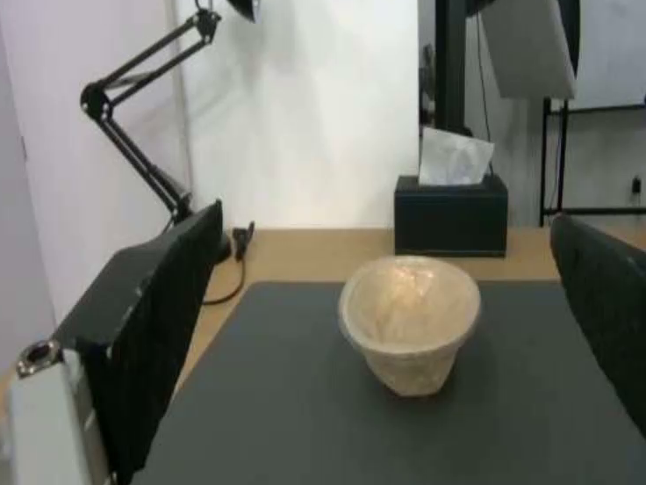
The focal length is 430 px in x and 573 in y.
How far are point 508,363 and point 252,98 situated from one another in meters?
0.69

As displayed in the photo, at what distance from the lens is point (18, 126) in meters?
1.03

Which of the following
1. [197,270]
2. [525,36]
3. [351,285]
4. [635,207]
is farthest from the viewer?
[635,207]

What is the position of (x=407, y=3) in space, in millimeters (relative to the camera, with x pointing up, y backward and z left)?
(360, -840, -170)

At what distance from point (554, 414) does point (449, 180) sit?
42.9cm

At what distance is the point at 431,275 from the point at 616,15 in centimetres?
271.8

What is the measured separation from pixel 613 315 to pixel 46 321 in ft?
4.15

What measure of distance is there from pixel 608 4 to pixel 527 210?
3.480ft

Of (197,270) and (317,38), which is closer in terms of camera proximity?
(197,270)

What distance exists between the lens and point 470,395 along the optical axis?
439 millimetres

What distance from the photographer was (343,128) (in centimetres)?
91.4

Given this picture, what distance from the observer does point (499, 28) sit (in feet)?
6.25

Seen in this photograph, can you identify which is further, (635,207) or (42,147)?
(635,207)

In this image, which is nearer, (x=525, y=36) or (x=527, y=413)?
(x=527, y=413)

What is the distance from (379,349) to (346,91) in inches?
23.44

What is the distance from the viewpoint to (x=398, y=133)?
0.89 metres

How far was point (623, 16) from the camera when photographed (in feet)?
7.95

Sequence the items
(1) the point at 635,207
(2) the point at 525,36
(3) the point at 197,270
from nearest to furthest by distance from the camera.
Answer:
(3) the point at 197,270
(2) the point at 525,36
(1) the point at 635,207

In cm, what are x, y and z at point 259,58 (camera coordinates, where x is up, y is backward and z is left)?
(29.7, -92.7, 13.6)

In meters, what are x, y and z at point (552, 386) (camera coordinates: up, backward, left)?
(-0.113, -0.436, -0.241)

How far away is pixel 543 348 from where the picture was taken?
49.3cm

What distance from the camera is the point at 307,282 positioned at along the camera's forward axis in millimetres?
708

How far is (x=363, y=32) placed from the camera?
869 millimetres
